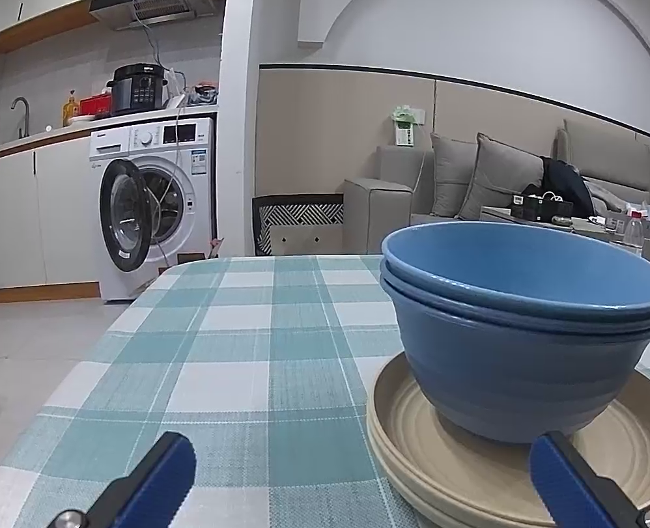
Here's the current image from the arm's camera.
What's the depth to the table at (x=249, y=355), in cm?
I'd say 35.2 cm.
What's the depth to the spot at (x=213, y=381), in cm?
I'd say 30.5 cm.
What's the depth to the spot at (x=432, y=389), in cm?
I'd say 18.4 cm.
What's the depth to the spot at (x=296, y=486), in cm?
I'd say 19.4 cm.
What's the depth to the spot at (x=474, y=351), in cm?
I'd say 15.3 cm.
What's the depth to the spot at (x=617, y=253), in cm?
I'd say 21.4 cm.
